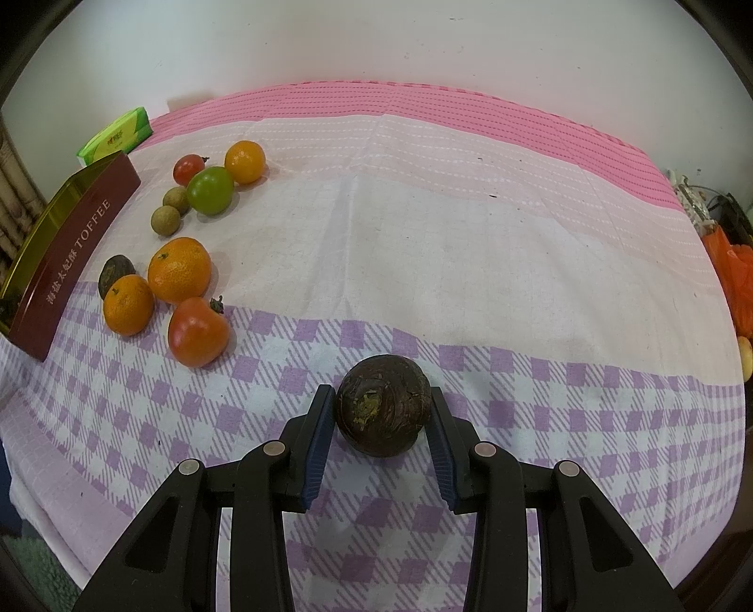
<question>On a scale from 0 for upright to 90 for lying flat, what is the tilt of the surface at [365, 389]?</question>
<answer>69 deg</answer>
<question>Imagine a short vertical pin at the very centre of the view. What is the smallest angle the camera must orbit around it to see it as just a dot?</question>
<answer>30 deg</answer>
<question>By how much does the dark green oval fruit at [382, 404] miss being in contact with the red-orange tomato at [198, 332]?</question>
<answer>2.4 inches</answer>
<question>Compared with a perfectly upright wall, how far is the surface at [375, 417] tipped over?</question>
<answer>66 deg</answer>
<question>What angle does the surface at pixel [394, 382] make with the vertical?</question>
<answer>80 deg</answer>
